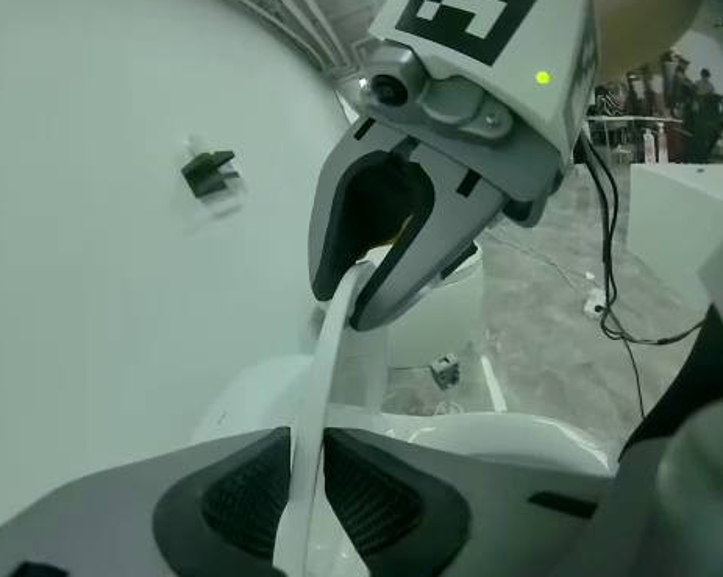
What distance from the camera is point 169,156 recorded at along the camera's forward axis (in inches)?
19.62

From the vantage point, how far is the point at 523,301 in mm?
1186

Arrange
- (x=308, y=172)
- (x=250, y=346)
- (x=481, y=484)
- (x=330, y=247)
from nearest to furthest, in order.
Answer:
(x=481, y=484), (x=330, y=247), (x=250, y=346), (x=308, y=172)

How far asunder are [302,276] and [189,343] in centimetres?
67.2

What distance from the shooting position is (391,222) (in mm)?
169

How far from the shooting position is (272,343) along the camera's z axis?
78.1 cm

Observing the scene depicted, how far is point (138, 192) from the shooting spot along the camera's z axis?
1.302ft

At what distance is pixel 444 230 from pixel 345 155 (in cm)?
7.5

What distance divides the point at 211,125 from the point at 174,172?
1.096ft

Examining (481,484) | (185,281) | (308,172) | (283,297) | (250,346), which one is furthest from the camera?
(308,172)

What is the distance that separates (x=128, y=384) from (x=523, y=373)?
1.245 m

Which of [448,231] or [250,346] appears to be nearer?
[448,231]

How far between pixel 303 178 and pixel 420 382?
133.0cm

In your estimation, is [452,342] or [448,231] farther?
[452,342]

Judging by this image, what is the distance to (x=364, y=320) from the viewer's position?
12.0 cm

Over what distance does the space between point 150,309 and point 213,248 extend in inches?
10.98

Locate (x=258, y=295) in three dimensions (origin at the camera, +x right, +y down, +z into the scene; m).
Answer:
(-0.357, 0.020, 0.769)

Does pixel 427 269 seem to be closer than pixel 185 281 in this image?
Yes

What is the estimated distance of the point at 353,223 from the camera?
157mm

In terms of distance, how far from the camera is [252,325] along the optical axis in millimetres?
707

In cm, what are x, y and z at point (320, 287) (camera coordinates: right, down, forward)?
(-2.5, -0.1, 14.5)

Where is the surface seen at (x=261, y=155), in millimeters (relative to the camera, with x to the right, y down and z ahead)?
(-445, -649, 986)

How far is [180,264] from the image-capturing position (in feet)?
1.614
